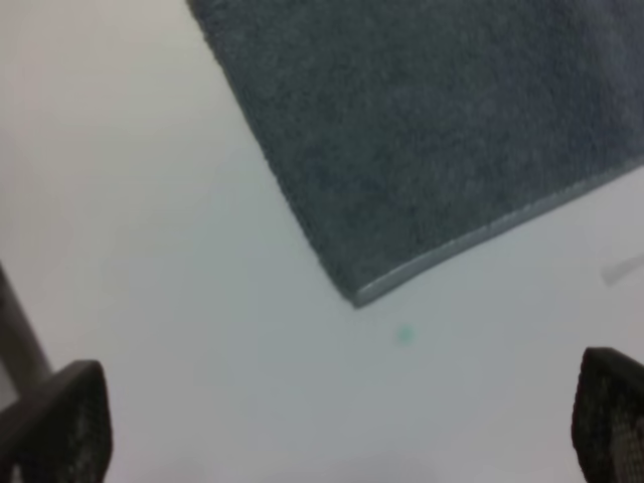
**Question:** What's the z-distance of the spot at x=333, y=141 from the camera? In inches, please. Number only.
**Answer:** 10.9

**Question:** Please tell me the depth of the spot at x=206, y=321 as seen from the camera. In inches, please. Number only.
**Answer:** 11.2

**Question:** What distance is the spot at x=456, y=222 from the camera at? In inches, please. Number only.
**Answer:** 11.4

